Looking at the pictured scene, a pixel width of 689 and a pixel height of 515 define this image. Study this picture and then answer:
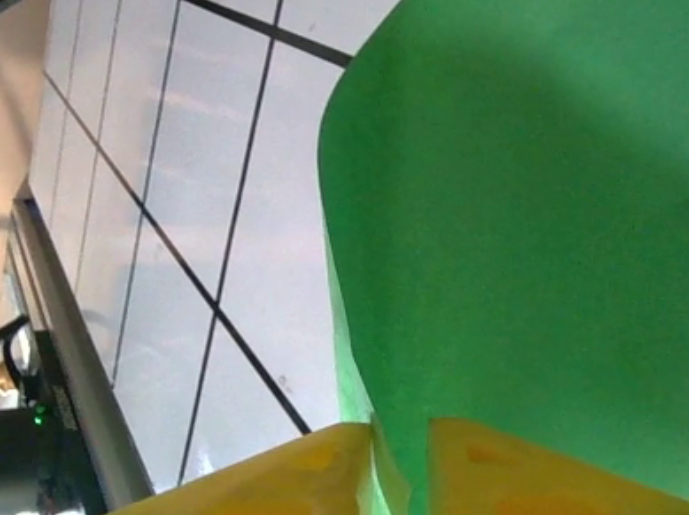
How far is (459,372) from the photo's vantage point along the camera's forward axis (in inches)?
5.43

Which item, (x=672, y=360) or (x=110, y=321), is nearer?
(x=672, y=360)

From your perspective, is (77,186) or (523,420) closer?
(523,420)

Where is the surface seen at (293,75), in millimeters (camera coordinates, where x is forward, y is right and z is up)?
(211, -16, 56)

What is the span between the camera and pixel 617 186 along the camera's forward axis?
0.387 ft

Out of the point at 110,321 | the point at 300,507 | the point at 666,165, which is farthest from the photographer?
the point at 110,321

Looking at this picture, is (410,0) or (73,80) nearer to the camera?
(410,0)

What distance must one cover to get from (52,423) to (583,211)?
0.393 metres

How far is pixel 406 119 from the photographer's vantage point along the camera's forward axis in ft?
0.505

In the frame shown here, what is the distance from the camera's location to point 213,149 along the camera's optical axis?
26.4 cm

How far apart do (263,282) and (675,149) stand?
145 millimetres

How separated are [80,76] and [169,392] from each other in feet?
0.856

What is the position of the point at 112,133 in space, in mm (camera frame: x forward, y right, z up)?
(388, -128, 69)

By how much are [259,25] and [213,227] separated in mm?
76

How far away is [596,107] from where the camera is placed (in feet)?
0.396

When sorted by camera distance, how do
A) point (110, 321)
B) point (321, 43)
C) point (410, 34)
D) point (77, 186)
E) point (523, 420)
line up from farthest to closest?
point (77, 186) → point (110, 321) → point (321, 43) → point (410, 34) → point (523, 420)

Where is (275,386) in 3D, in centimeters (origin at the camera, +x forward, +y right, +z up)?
(21.8, -2.1, -3.9)

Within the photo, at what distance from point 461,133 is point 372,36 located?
0.128ft

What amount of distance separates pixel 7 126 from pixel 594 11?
0.622 m

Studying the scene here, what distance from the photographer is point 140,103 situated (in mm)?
345

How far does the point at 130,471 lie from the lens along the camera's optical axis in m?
0.336

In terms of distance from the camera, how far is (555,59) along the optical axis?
12.7 cm

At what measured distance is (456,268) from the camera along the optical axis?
14.2cm
